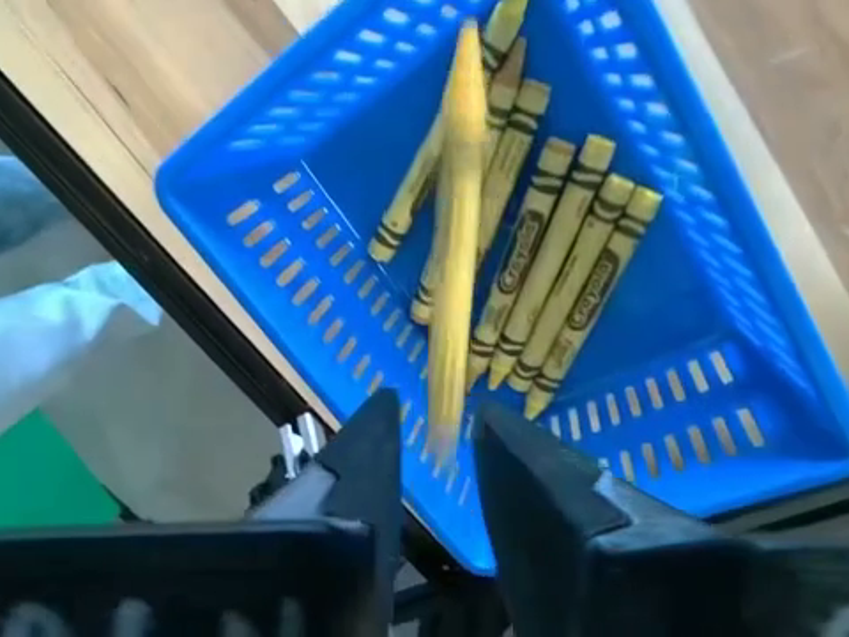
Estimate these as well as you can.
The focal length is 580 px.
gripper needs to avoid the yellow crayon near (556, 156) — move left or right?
left
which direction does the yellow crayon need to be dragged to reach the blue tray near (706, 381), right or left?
right
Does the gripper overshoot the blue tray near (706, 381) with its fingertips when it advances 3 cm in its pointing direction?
no
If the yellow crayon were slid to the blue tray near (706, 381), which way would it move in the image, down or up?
down
